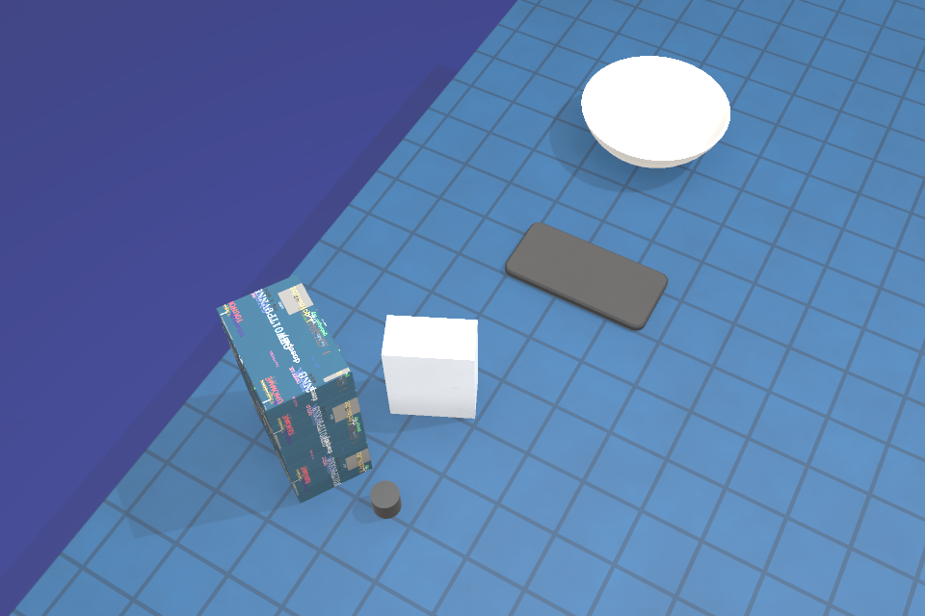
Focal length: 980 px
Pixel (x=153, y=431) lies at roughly 153.0 cm from the camera.
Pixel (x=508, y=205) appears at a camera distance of 96.7 cm.
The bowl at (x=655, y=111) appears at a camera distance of 103.1 cm.
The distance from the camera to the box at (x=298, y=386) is 67.3 cm.
